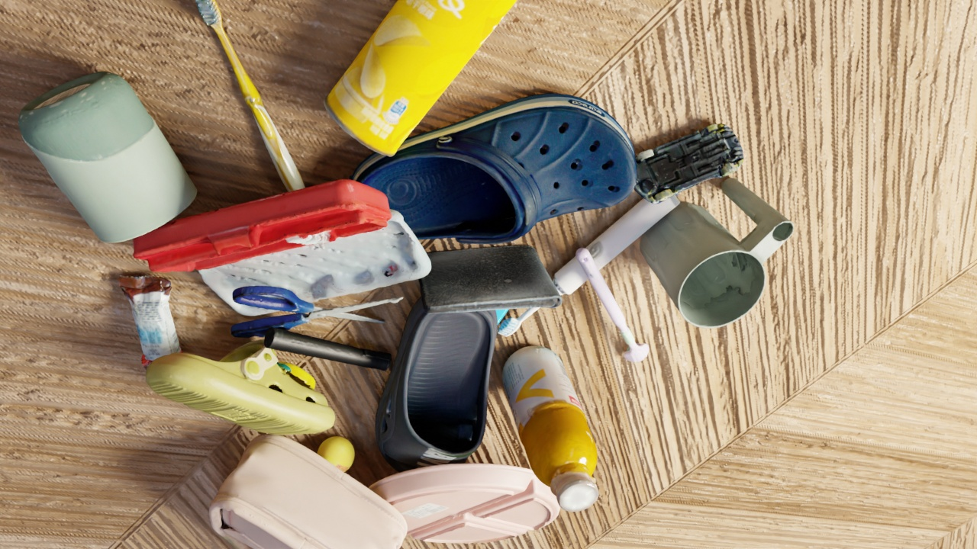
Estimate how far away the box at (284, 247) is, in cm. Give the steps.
Edge pixels: (151, 270), (400, 214)
Physical size ≈ 21.2 cm
Size in pixels = √((400 - 151)² + (270 - 214)²) = 255 px
Focal length ≈ 700 px
Depth = focal length × physical size / size in pixels = 700 × 21.2 / 255 = 58.2 cm
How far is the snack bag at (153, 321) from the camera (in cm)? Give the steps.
Edge pixels: (121, 275), (147, 366)
Physical size ≈ 8.6 cm
Size in pixels = √((147 - 121)² + (366 - 275)²) = 95 px
Depth = focal length × physical size / size in pixels = 700 × 8.6 / 95 = 63.4 cm
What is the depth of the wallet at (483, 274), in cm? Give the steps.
Edge pixels: (420, 281), (549, 275)
Physical size ≈ 11.8 cm
Size in pixels = √((549 - 420)² + (281 - 275)²) = 129 px
Depth = focal length × physical size / size in pixels = 700 × 11.8 / 129 = 64.0 cm
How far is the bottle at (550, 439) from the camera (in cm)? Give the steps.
Edge pixels: (526, 346), (581, 510)
Physical size ≈ 17.0 cm
Size in pixels = √((581 - 526)² + (510 - 346)²) = 173 px
Depth = focal length × physical size / size in pixels = 700 × 17.0 / 173 = 68.8 cm
